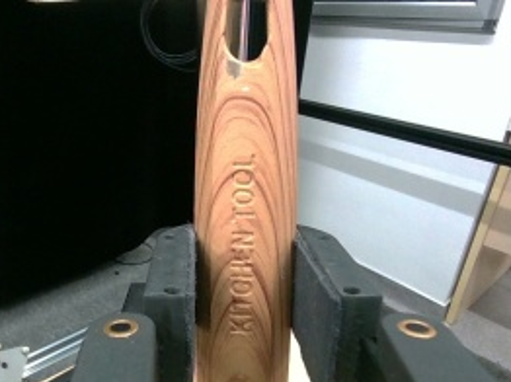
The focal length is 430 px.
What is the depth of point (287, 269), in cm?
9.7
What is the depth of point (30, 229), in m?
1.367
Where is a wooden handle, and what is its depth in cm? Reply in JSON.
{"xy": [244, 145], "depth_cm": 9.1}
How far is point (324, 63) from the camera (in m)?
1.499
